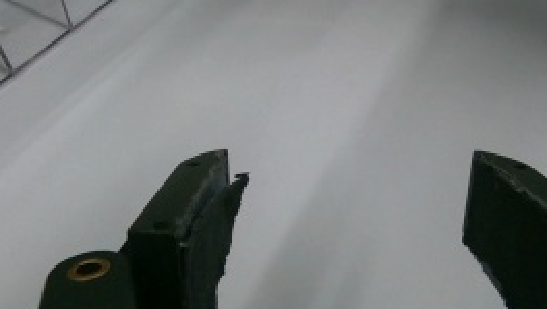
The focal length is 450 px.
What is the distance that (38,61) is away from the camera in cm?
24.5

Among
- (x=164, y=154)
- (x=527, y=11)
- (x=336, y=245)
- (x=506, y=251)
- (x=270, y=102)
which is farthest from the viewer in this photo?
(x=527, y=11)

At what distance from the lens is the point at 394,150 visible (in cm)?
23.0

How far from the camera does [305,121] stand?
0.236 m

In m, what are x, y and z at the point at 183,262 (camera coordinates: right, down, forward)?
(-0.014, 0.017, 0.072)

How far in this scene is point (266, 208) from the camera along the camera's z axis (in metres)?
0.204

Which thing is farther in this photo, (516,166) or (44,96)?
(44,96)

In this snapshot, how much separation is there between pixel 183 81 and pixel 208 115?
2.7 cm

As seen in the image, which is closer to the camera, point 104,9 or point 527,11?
point 104,9

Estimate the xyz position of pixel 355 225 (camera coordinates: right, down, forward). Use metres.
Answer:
(0.037, 0.032, 0.203)

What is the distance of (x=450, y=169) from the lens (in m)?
0.226

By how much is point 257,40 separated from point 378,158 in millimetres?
104

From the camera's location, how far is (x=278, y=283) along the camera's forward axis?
0.605 ft

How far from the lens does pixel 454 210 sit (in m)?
0.211

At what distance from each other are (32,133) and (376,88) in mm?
177

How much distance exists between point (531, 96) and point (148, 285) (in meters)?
0.266

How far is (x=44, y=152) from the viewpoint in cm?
21.3

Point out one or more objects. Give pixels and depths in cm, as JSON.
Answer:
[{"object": "organizer", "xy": [5, 1], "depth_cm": 21.5}]
